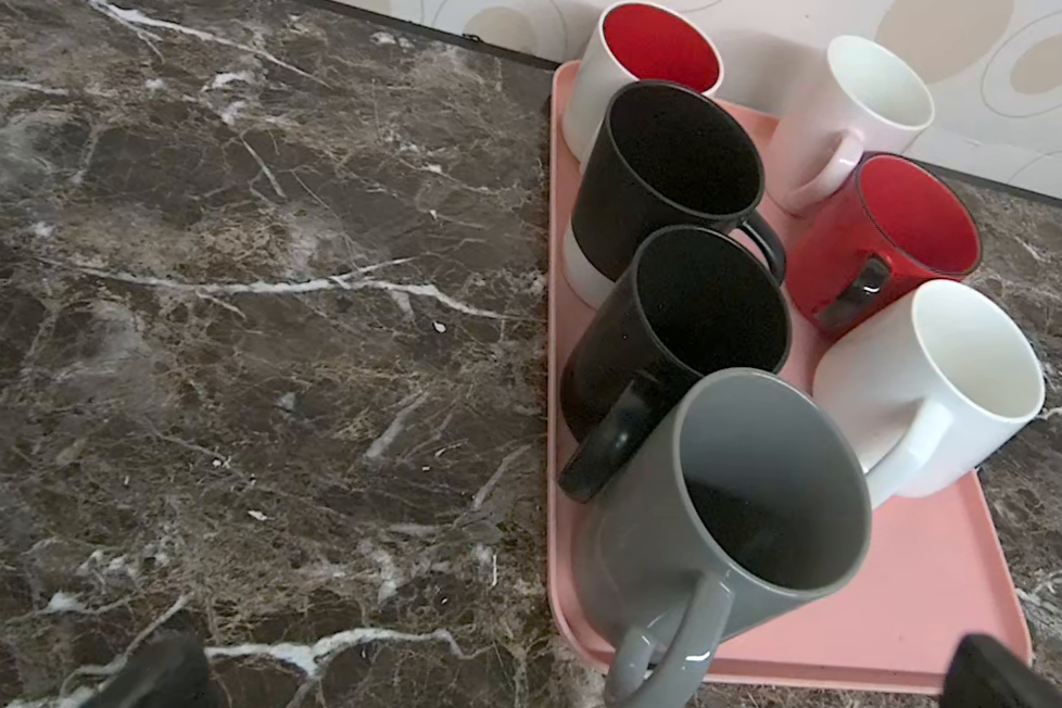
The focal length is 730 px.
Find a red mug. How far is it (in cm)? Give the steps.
Position in the image: (846, 264)
Endpoints: (825, 201), (912, 288)
Apparent span = sqrt((912 - 825)^2 + (288 - 201)^2) = 123 px
Actual span ≈ 7.0 cm
Depth = focal length * actual span / apparent span = 730 * 7.0 / 123 = 41.5 cm
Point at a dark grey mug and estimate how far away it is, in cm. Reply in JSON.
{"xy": [665, 550], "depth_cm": 25.8}
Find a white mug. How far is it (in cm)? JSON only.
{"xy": [933, 382], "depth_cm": 36.2}
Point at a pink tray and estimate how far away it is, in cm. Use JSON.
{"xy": [933, 590], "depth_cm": 39.6}
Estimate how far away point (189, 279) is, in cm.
35.3
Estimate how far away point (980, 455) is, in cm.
38.2
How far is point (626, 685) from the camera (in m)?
0.27
